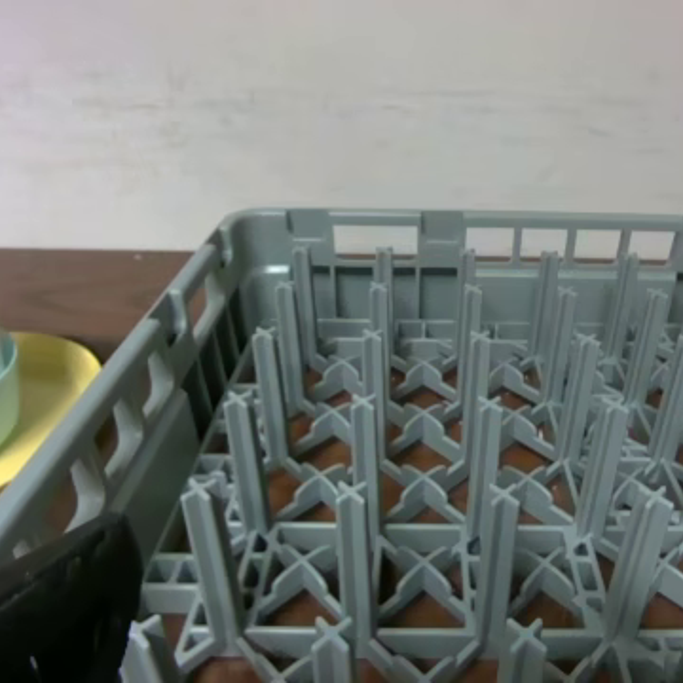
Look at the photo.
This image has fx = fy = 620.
### Which border of the frame, right or left, lies furthest from the plate @ (59, 367)?
right

### Compared with the spot now at the image centre, does the large grey plastic rack @ (484, 437) slip out of the picture earlier or later when the camera turns left?
earlier

### Is the horizontal gap from the plate @ (59, 367) to the left edge bigger than half the image width?
no

